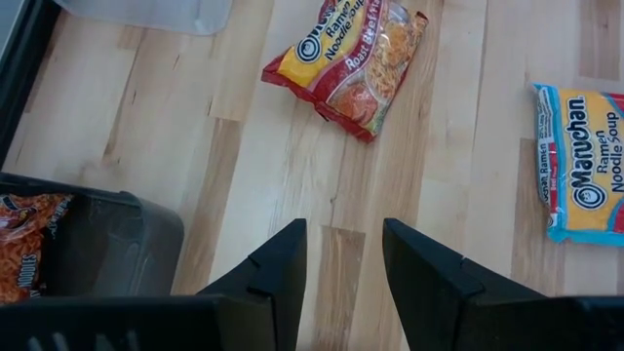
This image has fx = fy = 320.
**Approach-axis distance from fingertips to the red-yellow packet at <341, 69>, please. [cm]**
roughly 19.1 cm

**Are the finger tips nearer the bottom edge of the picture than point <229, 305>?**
nope

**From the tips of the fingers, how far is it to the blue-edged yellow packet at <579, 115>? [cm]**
roughly 28.3 cm

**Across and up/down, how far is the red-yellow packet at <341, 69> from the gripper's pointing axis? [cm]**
right: 1.3 cm, up: 5.1 cm

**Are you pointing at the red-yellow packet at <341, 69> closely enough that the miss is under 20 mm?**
nope

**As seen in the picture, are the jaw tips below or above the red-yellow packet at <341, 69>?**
below

